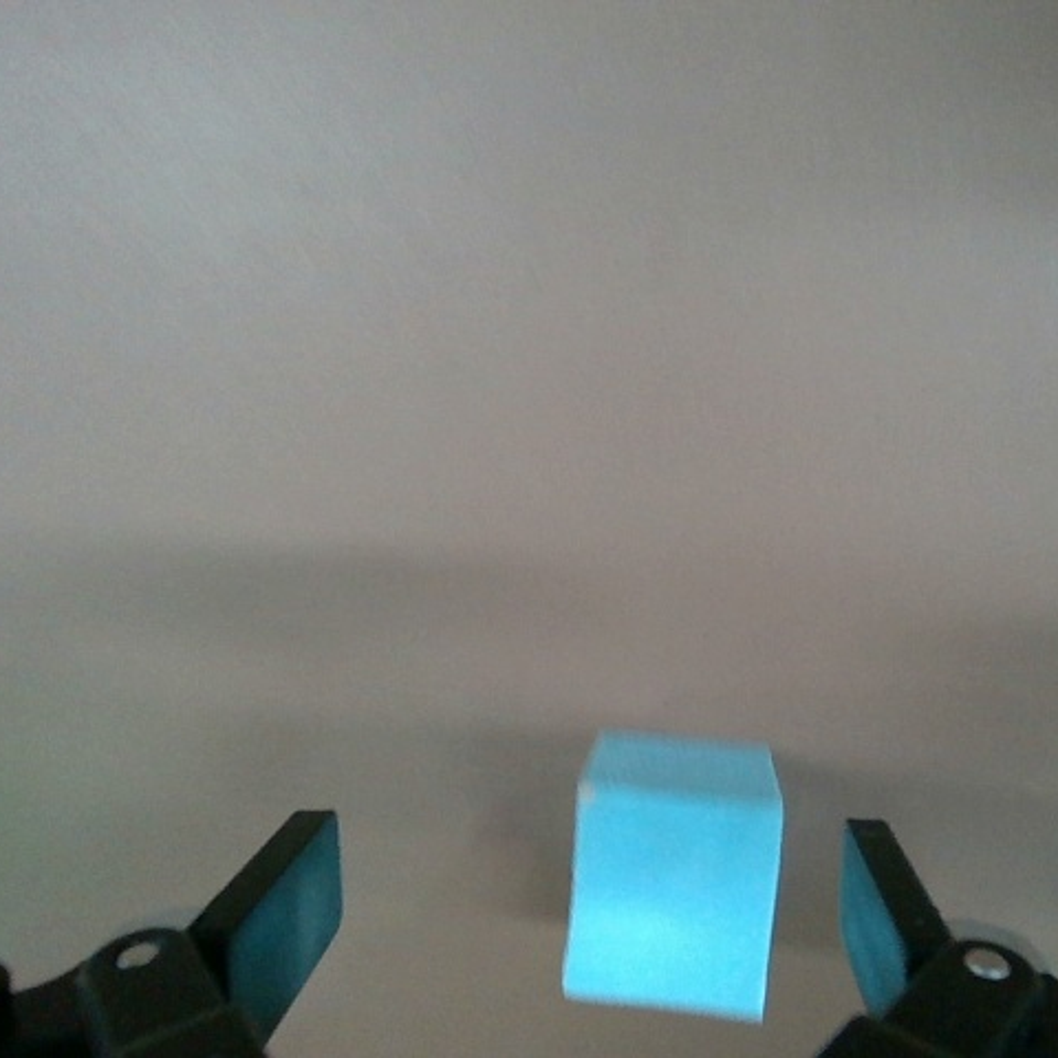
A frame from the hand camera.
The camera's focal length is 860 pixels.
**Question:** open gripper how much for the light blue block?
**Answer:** 0.056 m

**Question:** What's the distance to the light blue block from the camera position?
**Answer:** 0.233 m

